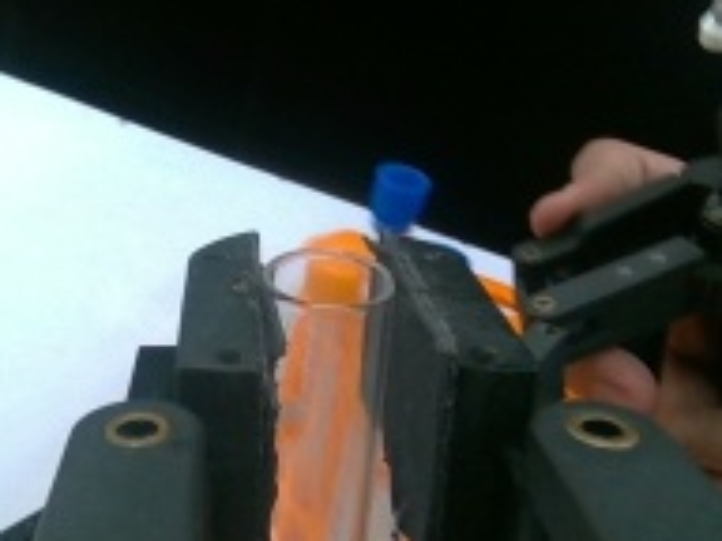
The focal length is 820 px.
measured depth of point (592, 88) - 41.4 inches
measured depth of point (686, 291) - 8.9 inches
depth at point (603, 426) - 3.1 inches
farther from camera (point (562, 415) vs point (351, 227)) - point (351, 227)
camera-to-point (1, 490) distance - 10.7 inches
